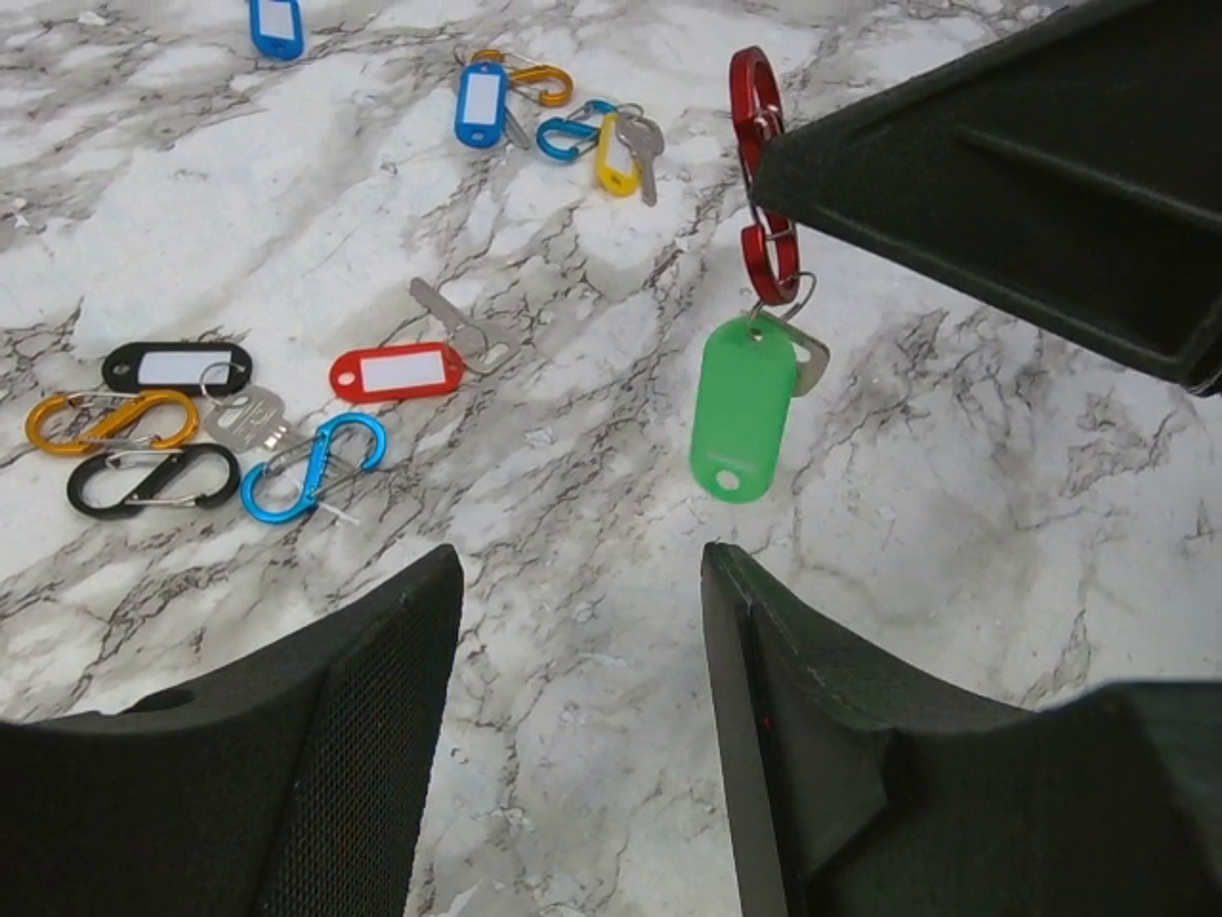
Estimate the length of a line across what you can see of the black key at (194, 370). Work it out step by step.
Physical size ~ 5.0 cm
Opposite edges: (102, 370), (252, 370)
Apparent size = 252 - 102 = 150 px
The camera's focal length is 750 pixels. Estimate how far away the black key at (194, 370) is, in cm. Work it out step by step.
Distance = focal length * physical size / apparent size = 750 * 5.0 / 150 = 25.0 cm
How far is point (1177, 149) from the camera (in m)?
0.119
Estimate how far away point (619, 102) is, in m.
0.374
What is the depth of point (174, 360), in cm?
26.4
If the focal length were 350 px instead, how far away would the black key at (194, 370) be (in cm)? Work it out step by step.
Distance = focal length * physical size / apparent size = 350 * 5.0 / 150 = 11.7 cm
